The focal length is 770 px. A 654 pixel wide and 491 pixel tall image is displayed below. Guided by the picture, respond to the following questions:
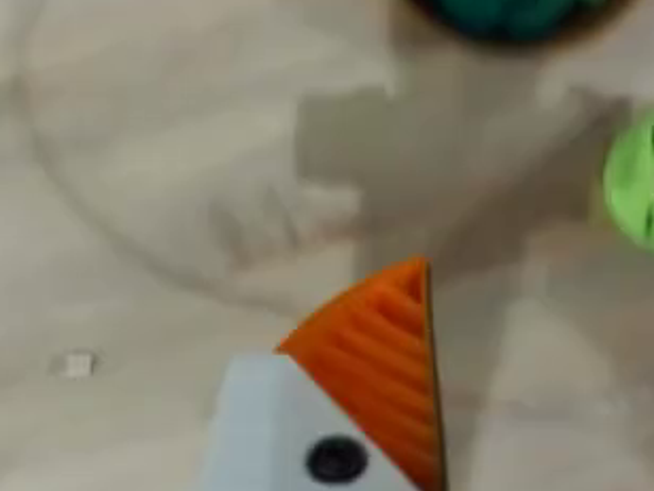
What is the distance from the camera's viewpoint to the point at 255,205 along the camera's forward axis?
0.452m

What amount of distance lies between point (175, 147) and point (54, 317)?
0.120 meters

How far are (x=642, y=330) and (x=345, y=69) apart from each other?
24.1cm

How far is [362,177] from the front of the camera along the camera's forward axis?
44.9cm

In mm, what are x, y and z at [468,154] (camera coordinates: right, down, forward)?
(82, -53, 446)

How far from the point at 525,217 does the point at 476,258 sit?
0.038 m

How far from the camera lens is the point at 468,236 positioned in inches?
17.87

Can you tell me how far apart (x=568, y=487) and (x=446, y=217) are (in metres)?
0.196

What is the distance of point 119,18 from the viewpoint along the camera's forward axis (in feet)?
1.427

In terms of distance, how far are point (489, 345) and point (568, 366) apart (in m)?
0.053

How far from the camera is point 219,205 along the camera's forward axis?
0.452 metres

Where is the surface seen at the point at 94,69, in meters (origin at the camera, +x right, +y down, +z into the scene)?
(-0.122, -0.093, 0.439)

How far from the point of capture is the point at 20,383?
47.0 centimetres

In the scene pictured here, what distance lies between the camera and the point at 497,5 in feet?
1.184

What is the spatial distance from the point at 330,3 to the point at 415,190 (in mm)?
112

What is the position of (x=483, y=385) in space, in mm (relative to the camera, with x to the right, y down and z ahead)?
(97, 87, 469)

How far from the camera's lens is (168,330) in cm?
46.4

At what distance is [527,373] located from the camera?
0.468m
